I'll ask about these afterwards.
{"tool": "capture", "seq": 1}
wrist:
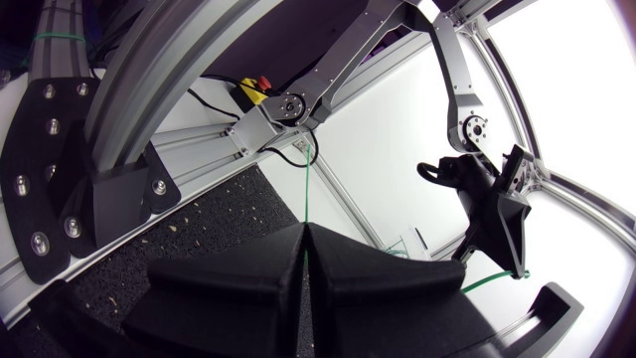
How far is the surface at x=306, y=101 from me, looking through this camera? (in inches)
12.7 inches.
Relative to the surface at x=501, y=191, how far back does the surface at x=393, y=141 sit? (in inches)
22.2 inches.
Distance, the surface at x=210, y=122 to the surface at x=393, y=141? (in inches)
22.9 inches.
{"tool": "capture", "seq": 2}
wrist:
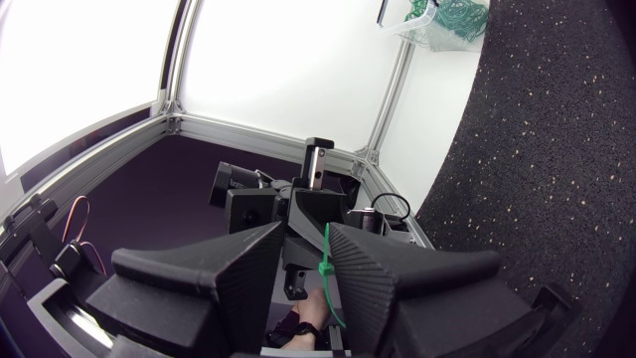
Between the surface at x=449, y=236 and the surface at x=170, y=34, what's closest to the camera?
The surface at x=449, y=236.
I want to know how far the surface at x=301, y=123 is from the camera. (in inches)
30.6 inches.
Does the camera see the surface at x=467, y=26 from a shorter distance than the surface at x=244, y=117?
Yep.
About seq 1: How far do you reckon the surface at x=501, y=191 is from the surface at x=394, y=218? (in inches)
26.1 inches.
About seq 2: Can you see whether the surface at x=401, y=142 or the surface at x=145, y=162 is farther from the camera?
The surface at x=145, y=162.
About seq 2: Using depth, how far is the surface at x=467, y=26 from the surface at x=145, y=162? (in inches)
106.1 inches.
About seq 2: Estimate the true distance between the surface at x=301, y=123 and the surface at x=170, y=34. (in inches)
22.0 inches.
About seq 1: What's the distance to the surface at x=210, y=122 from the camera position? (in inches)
14.6 inches.
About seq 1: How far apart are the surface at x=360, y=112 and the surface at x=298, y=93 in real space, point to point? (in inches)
17.5 inches.
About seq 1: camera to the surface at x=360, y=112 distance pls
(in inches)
28.5 inches.
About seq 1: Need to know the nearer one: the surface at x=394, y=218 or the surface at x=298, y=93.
The surface at x=298, y=93.
